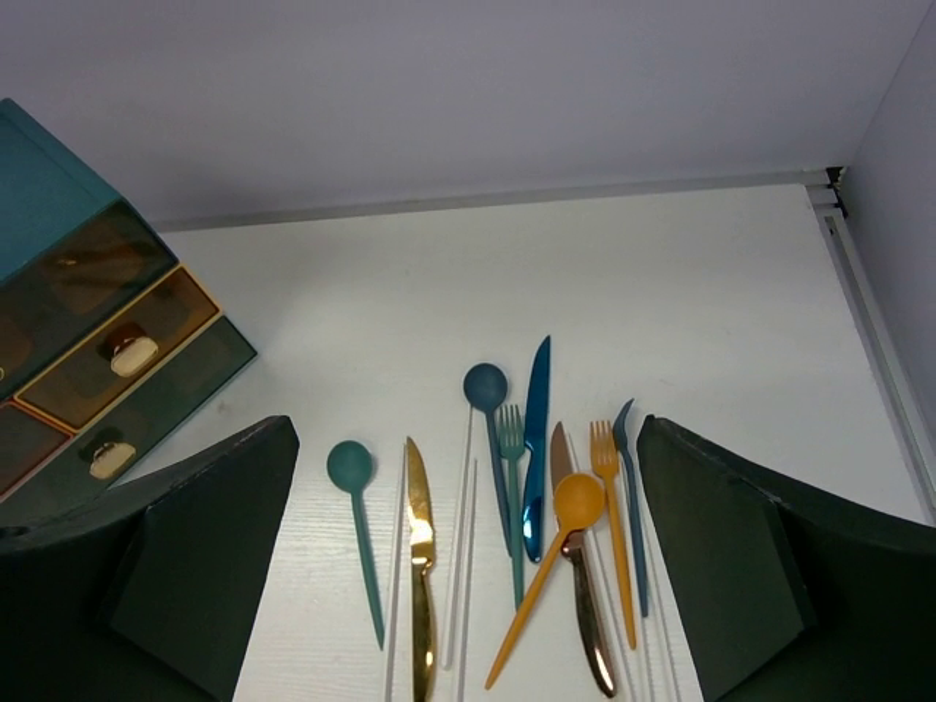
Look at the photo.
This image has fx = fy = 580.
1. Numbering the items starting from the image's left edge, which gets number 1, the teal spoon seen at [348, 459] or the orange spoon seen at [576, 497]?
the teal spoon
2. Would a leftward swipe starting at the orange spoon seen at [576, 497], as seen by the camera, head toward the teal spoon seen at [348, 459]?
yes
